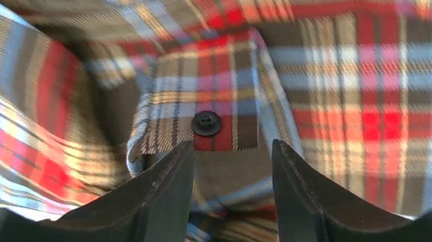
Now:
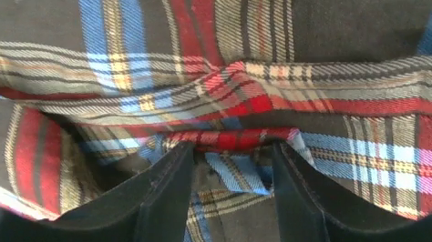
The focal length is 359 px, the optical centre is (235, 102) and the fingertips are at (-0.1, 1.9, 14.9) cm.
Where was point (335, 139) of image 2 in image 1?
[294, 45]
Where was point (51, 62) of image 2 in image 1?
out of view
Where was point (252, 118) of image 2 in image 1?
[228, 25]
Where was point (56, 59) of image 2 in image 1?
out of view
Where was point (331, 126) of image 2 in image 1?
[290, 28]
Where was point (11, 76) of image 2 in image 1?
out of view
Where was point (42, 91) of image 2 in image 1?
[53, 10]
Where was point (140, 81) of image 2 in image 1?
out of view
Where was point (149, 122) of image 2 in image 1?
[144, 34]
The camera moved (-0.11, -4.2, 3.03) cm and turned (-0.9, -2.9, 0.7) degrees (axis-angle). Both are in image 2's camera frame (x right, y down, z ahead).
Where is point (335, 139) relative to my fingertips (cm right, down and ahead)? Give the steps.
In image 1: (294, 45)
Lens distortion: small
Without the rotation = (294, 45) rotated by (0.9, 2.9, -0.7) degrees = (312, 38)
Shift in y = 38 - 139 = -101 px
Pixels from centre = 38 - 102 = -64 px
Depth = (focal length * move down - pixels from centre * move ahead) / shift = (359 * (-4.2) - (-64) * 3.03) / (-101) = (-1507.8 - (-193.92)) / (-101) = -1313.88 / (-101) = 13.0 cm
Right of the camera = (x - centre x) * depth / focal length = (335 - 235) * 13.0 / 359 = 3.6 cm
Down from the camera = (y - centre y) * depth / focal length = (139 - 102) * 13.0 / 359 = 1.3 cm
Offset = (right, down, depth) - fingertips = (3.6, 1.3, 13.0) - (-0.1, 1.9, 14.9) = (3.7, -0.6, -1.9) cm
Between the fingers? maybe
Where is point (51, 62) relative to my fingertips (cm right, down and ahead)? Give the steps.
In image 1: out of view, so can't triangulate
Depth by eye: about 13.6 cm
Right of the camera = (x - centre x) * depth / focal length = (51 - 235) * 13.6 / 359 = -7.0 cm
Down from the camera = (y - centre y) * depth / focal length = (62 - 102) * 13.6 / 359 = -1.5 cm
Offset = (right, down, depth) - fingertips = (-7.0, -1.5, 13.6) - (-0.1, 1.9, 14.9) = (-6.9, -3.4, -1.3) cm
Between the fingers? no
